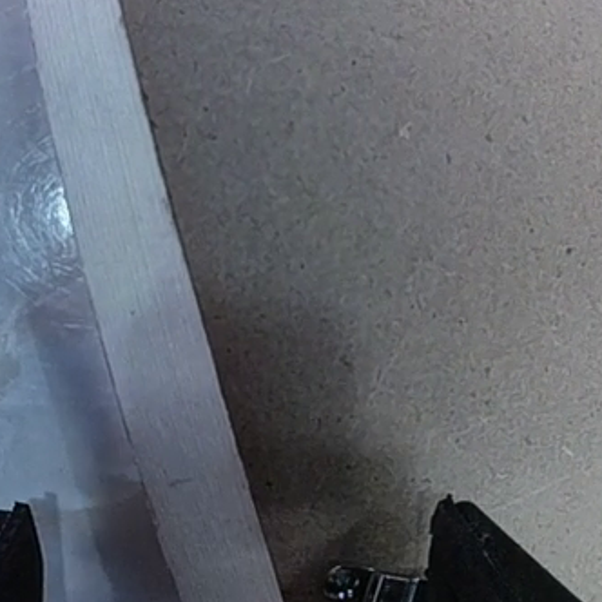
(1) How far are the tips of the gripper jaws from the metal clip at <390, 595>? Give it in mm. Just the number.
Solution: 34
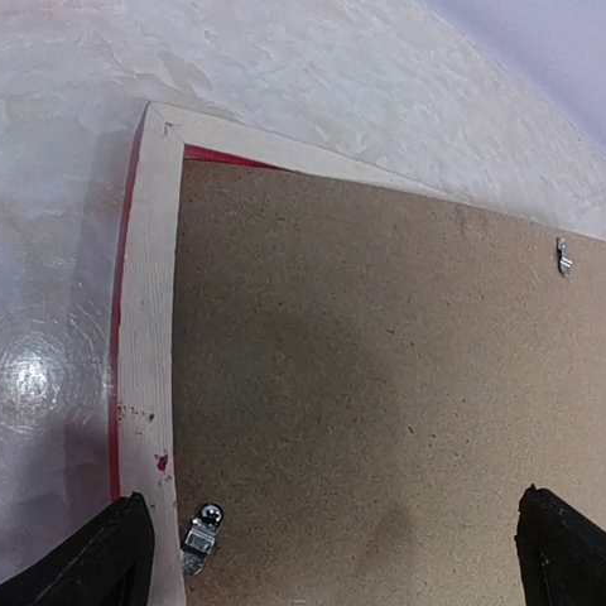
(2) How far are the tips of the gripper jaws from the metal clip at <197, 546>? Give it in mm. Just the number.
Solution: 41
